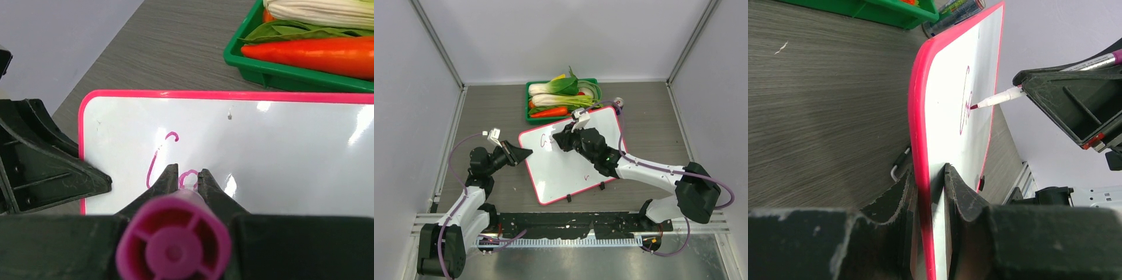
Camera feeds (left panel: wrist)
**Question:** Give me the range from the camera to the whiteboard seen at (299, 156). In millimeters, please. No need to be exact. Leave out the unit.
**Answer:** 154

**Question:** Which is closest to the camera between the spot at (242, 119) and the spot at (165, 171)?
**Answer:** spot at (165, 171)

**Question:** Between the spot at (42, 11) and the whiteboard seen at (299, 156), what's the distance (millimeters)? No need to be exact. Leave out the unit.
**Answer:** 611

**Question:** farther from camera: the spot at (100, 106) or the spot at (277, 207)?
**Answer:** spot at (100, 106)

